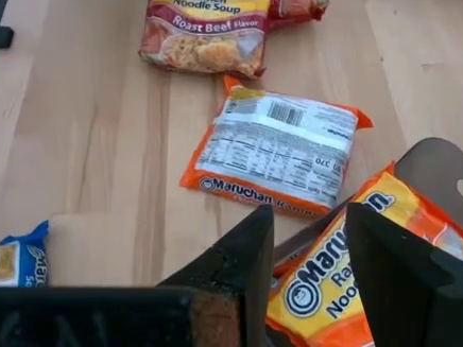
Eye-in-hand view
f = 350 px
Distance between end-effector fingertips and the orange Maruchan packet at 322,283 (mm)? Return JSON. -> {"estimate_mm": 126}
